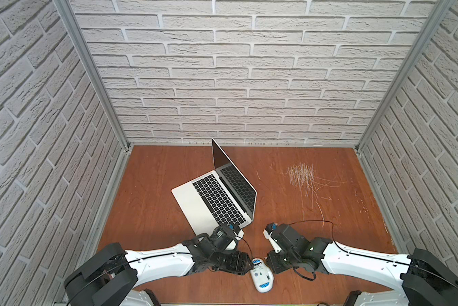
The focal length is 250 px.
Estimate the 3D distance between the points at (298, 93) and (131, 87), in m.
0.702
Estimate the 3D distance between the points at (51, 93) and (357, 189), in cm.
118.8
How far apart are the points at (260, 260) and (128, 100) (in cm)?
84.9
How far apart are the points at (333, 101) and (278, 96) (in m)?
0.245
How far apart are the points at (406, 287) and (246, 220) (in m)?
0.581
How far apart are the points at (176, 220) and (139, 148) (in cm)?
46.7
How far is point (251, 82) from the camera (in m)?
1.009
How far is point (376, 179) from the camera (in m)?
1.152
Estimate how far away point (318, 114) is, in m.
1.135
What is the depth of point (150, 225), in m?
0.960
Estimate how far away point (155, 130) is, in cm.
121.0
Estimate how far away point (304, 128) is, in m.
1.193
